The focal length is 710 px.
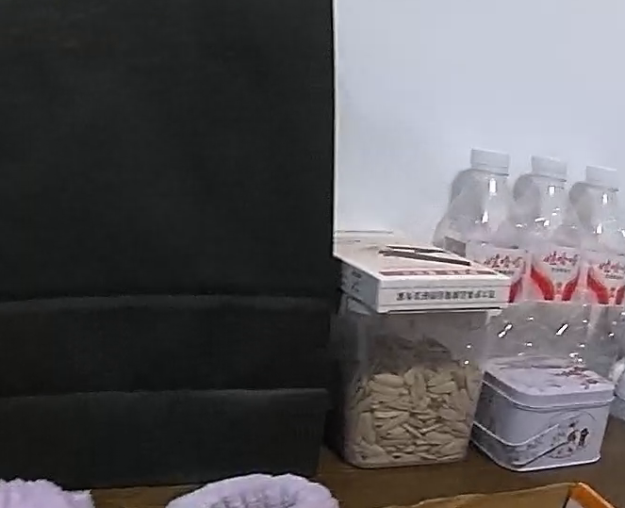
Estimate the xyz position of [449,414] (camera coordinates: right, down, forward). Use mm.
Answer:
(99, 109, 485)

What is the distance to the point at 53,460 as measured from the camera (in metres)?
0.416

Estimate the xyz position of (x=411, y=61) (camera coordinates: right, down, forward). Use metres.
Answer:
(0.086, -0.160, 0.561)

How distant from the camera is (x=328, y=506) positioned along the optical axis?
34.3 cm

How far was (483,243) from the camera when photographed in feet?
1.833

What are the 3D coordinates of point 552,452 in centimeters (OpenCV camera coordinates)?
(18.8, 13.9, 50.0)

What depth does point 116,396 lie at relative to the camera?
0.422 meters

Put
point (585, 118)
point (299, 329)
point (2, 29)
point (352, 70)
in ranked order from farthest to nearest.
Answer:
point (585, 118) > point (352, 70) > point (299, 329) > point (2, 29)

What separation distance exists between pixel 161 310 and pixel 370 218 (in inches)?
8.58

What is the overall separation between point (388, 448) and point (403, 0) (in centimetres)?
35.2

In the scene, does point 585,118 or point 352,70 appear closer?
point 352,70

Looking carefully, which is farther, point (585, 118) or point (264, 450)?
point (585, 118)

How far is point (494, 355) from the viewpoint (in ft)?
1.855

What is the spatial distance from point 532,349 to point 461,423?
127 mm

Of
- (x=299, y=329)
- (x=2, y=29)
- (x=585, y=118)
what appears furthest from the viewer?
(x=585, y=118)

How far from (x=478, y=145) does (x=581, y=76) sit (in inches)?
5.29

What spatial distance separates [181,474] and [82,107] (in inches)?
9.60

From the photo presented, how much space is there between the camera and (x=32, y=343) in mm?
404

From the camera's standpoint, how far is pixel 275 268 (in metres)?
0.436

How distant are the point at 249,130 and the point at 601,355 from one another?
0.406 metres

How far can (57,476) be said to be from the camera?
1.371 feet

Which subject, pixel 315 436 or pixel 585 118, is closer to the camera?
pixel 315 436

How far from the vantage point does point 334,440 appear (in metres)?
0.498
